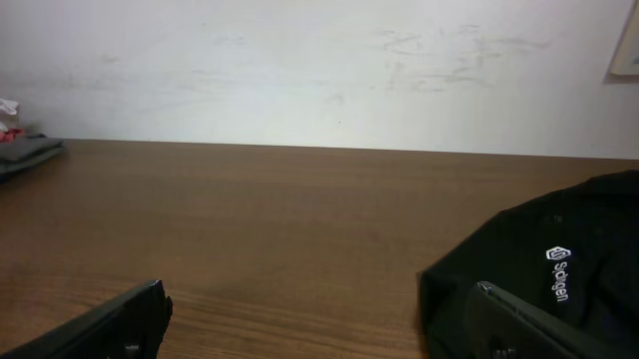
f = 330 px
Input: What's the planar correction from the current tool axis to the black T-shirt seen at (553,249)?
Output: right: 25.0 centimetres / down: 13.9 centimetres
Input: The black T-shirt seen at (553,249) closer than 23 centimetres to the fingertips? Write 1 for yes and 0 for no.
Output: 0
